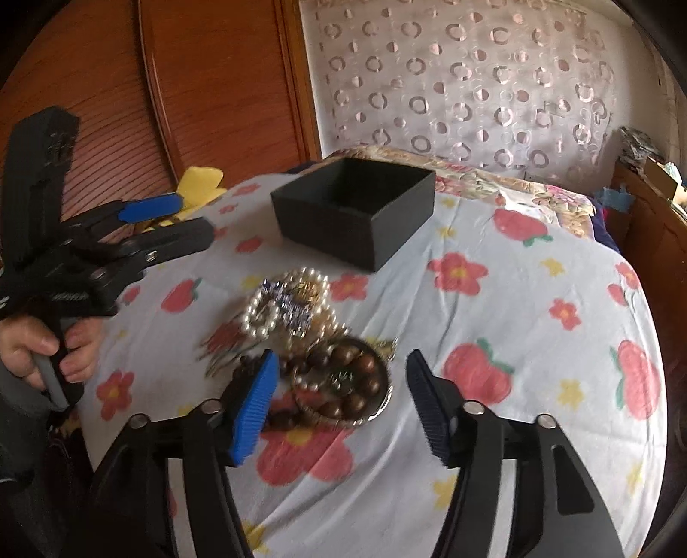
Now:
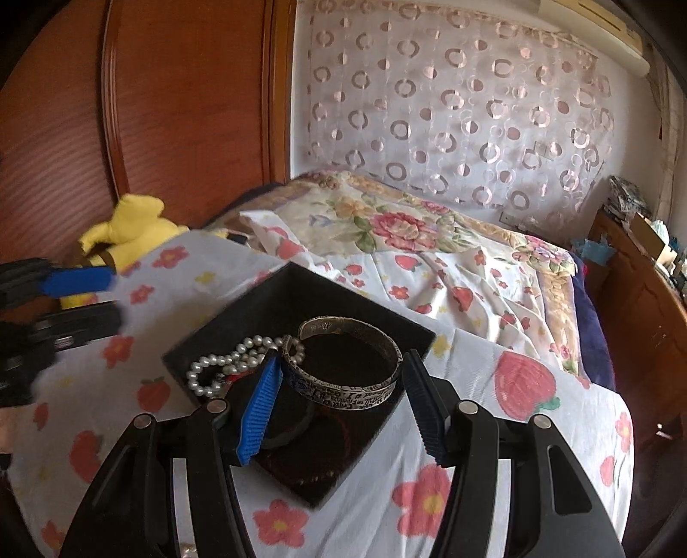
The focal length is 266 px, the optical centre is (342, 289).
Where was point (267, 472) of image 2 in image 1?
[338, 260]
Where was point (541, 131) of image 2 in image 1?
[547, 90]
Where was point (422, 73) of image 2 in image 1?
[428, 51]
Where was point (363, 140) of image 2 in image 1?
[385, 119]
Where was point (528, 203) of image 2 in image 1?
[547, 160]
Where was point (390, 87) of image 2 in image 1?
[402, 67]
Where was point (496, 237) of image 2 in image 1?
[516, 187]
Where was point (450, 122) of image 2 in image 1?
[463, 93]
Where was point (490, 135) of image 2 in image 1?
[501, 100]
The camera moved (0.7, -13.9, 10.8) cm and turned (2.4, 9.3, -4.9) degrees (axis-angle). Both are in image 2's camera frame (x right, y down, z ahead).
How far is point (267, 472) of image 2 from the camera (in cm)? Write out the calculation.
Same point in image 1: (338, 260)
Lens distortion: too large to triangulate
Depth by eye: about 13.7 cm
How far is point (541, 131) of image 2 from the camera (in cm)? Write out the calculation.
Same point in image 1: (547, 90)
Lens distortion: too large to triangulate
Depth by eye: about 111.5 cm
